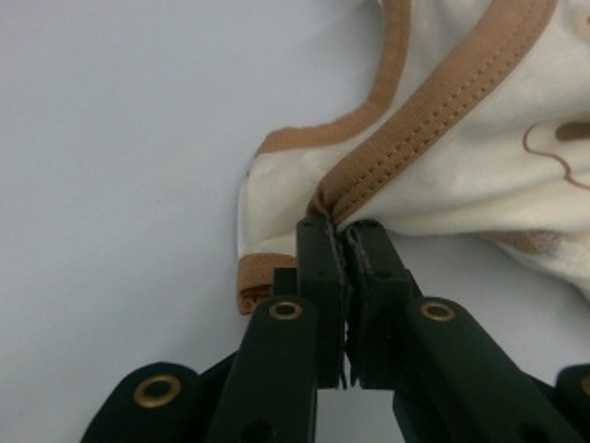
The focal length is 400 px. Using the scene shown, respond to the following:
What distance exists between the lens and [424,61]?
145 mm

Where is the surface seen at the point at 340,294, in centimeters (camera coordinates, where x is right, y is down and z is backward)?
(0.9, 1.4, -7.9)

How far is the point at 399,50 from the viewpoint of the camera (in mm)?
163

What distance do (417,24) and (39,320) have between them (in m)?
0.170

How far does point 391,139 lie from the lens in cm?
9.5

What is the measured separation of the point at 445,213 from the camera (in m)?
0.099

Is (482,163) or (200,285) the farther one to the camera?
(200,285)

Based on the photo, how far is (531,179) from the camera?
0.290 ft

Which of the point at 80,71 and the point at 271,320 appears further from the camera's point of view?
the point at 80,71

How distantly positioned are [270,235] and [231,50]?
0.360 ft

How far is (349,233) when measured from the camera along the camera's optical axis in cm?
10.1

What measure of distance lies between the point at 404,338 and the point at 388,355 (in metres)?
0.011

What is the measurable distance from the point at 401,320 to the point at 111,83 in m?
0.175

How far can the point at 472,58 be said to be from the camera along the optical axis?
3.43 inches

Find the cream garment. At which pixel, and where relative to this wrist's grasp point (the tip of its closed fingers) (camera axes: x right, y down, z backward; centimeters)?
(500, 157), offset (3.6, -2.2, 2.2)

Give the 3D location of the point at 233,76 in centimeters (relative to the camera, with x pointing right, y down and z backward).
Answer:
(-2.8, -6.7, -18.5)

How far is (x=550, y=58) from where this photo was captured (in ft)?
0.279

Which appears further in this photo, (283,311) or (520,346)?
(520,346)
